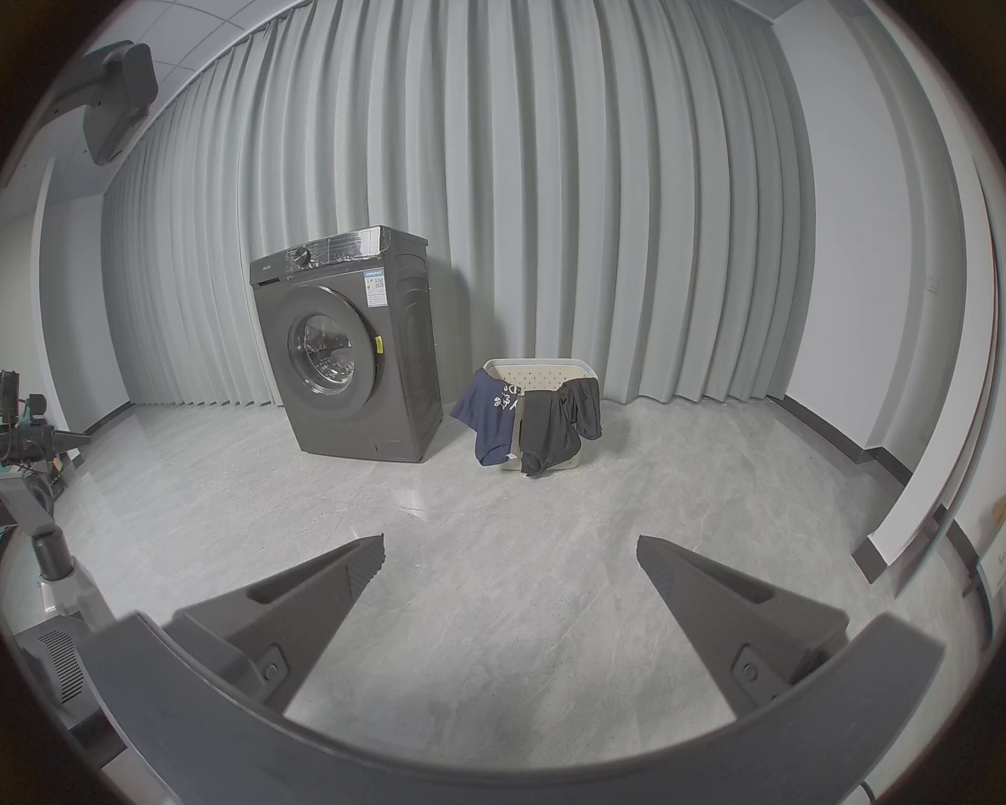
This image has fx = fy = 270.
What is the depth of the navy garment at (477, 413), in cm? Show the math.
Physical size ≈ 20.6 cm
Opposite edges: (456, 403), (512, 432)
Size in pixels = sqrt((512 - 456)^2 + (432 - 403)^2) = 63 px
Depth = focal length * physical size / size in pixels = 270 * 20.6 / 63 = 88.3 cm
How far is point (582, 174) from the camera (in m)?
1.014
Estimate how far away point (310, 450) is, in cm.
104.7
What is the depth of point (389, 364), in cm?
84.4
